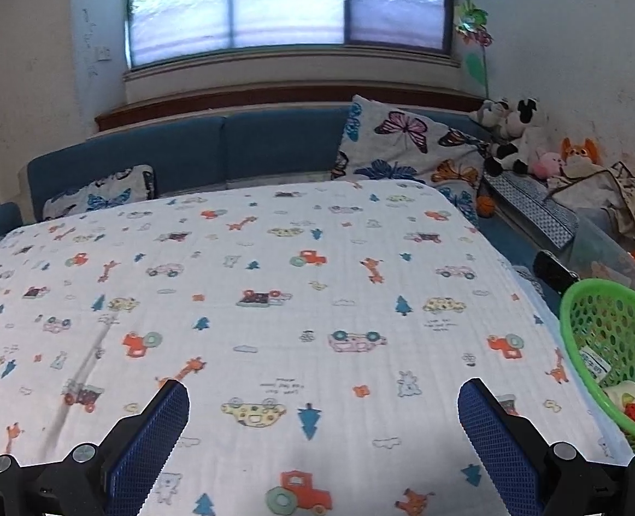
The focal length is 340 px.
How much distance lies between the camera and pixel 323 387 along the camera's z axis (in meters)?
0.261

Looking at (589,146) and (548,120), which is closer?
(589,146)

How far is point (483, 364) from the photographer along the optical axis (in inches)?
10.76

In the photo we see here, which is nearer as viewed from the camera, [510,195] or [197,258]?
[197,258]

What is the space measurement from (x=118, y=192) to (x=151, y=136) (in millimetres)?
263

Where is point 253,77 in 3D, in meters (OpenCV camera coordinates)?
(-0.367, -1.058, 1.737)

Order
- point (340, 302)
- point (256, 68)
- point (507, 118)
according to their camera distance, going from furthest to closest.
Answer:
point (256, 68) > point (507, 118) > point (340, 302)

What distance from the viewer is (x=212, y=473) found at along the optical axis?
19.5 cm

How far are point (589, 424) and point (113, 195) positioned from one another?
4.841 ft

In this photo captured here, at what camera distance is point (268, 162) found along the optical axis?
4.238 ft

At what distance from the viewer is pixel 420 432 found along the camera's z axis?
0.223m

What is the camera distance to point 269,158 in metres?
1.284

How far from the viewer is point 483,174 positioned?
49.65 inches

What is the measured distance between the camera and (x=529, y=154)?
108.7 cm

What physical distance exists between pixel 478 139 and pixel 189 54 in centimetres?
169.2

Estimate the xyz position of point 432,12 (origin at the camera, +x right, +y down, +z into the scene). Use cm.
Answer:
(71.6, -159.2, 163.6)

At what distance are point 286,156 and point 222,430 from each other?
118.4cm

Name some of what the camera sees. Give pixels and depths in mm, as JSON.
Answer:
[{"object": "cartoon-print cloth", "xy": [267, 299], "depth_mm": 357}]
